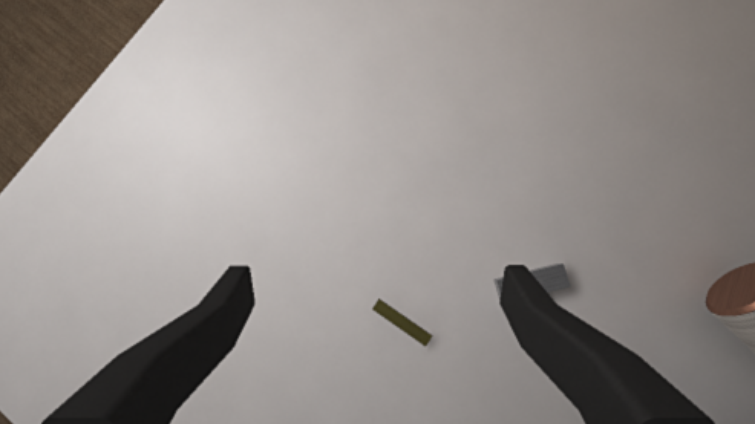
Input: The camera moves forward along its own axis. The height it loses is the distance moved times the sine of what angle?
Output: 83°
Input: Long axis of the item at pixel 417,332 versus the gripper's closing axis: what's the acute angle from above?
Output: 34°
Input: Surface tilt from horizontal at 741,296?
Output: 90°
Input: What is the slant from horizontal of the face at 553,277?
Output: 0°
